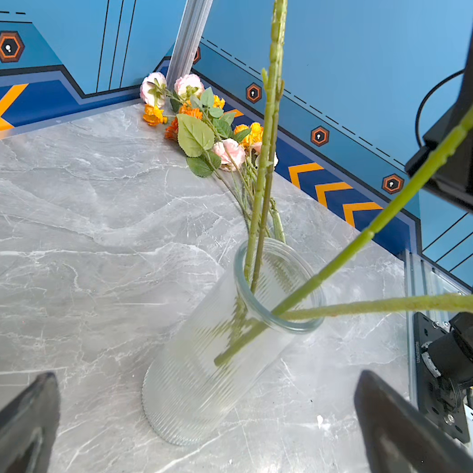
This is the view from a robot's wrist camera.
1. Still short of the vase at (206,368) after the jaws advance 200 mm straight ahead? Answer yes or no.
no
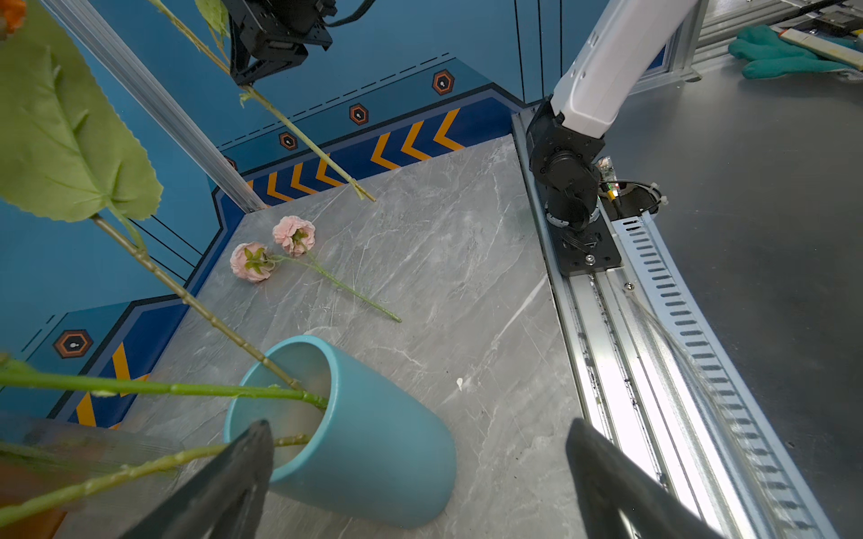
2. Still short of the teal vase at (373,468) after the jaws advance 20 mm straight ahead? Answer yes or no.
yes
